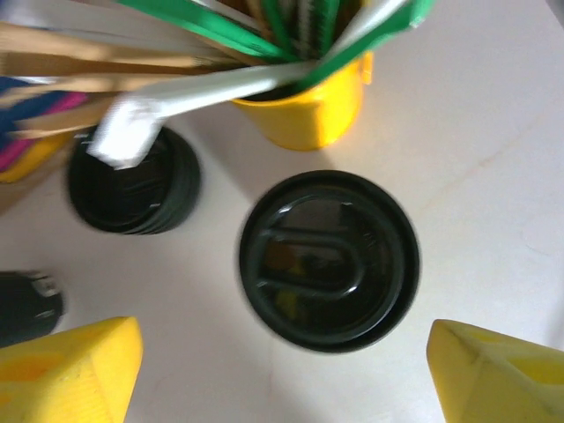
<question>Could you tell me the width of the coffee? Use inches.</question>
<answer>3.4 inches.</answer>
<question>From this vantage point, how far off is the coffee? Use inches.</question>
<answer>6.4 inches.</answer>
